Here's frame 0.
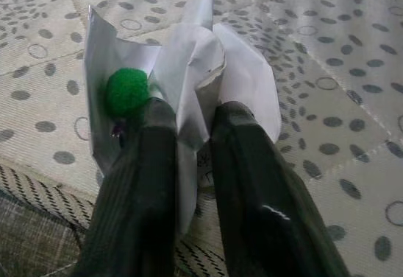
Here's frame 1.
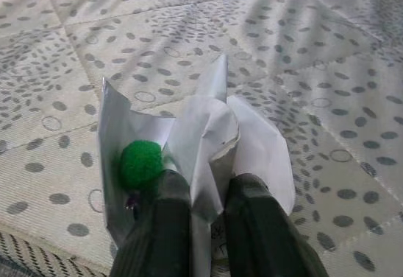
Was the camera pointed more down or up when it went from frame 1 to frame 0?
down
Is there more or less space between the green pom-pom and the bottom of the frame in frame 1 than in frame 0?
less
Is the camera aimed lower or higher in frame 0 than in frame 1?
lower
